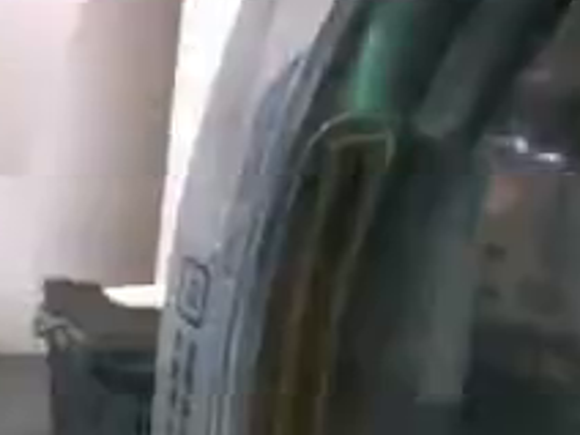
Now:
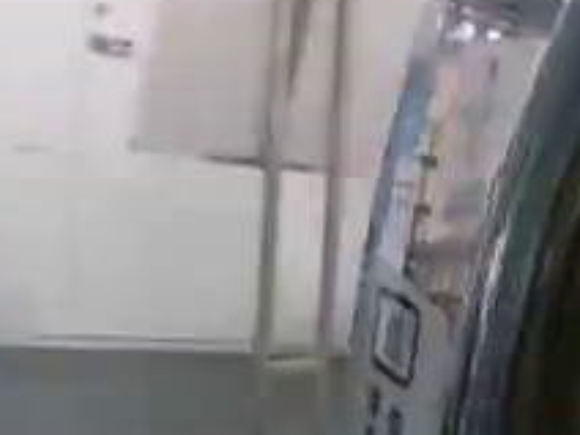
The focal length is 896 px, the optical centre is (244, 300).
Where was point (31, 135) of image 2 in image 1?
out of view
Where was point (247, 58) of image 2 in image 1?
out of view
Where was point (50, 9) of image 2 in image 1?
out of view
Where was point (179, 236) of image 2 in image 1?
out of view
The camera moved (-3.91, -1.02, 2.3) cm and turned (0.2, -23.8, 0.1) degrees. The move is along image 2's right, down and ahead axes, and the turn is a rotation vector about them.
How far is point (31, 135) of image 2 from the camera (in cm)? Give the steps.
Same point in image 1: out of view, so can't triangulate
Depth: about 321.2 cm
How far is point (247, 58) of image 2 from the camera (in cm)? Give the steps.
Same point in image 1: out of view, so can't triangulate
Depth: about 139.3 cm
